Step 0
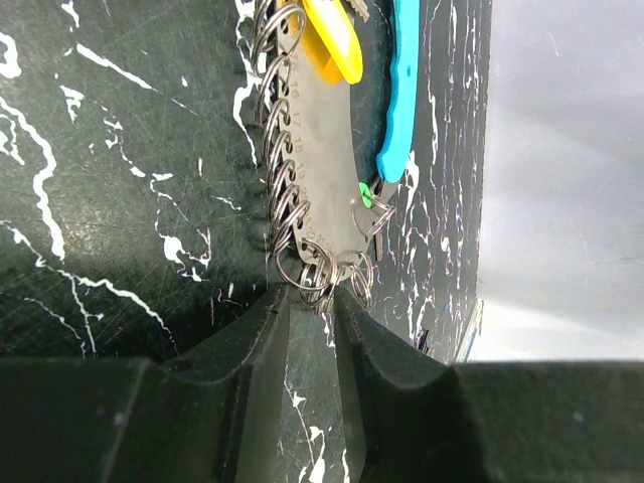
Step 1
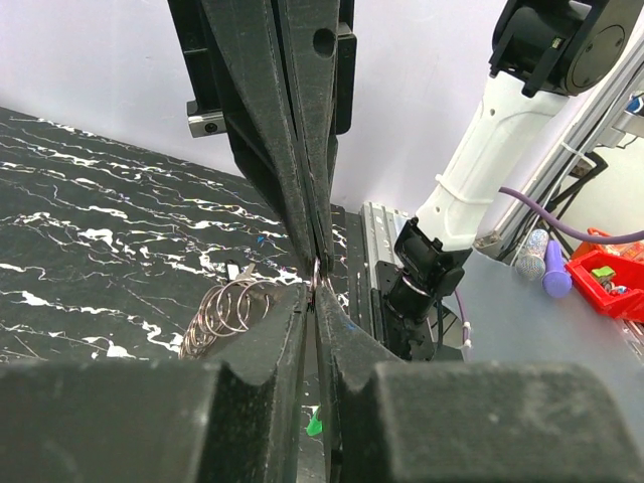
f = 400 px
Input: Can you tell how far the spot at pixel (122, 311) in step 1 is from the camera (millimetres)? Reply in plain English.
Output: It's 433 millimetres away.
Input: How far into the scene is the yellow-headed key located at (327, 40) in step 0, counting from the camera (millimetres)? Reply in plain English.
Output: Around 139 millimetres.
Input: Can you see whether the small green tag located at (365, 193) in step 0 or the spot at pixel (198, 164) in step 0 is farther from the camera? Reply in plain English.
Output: The small green tag located at (365, 193) in step 0, I'd say.
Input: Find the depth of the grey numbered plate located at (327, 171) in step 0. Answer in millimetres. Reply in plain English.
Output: Around 161 millimetres.
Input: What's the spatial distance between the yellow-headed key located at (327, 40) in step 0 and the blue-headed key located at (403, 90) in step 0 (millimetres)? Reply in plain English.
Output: Approximately 81 millimetres.
